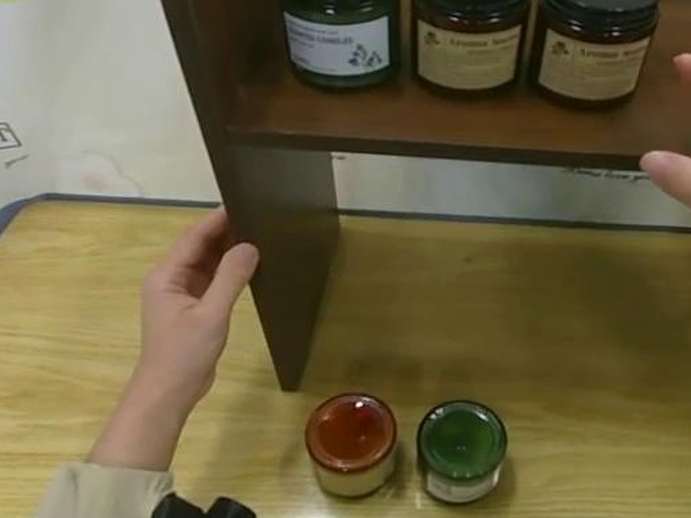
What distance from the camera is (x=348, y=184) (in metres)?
0.662

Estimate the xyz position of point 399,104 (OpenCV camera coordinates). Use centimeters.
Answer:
(2.8, -9.2, 35.3)

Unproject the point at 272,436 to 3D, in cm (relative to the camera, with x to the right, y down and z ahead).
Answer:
(-5.2, 14.6, 53.7)

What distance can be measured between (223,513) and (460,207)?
0.367 m

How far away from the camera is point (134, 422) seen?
400 mm

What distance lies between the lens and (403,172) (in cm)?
64.3

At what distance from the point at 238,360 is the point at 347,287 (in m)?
0.122

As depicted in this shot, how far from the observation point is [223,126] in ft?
1.119

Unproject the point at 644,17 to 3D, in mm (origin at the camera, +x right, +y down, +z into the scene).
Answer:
(145, -131, 302)

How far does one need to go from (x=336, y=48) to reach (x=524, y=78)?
0.108 metres

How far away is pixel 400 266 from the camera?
0.652 meters

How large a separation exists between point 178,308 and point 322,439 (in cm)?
14.2

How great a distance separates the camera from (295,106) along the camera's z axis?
1.155ft

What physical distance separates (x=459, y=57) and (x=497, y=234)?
35.6cm

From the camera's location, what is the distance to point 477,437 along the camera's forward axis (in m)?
0.455

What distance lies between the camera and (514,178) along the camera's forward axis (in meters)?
0.625

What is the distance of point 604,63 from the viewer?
305 mm
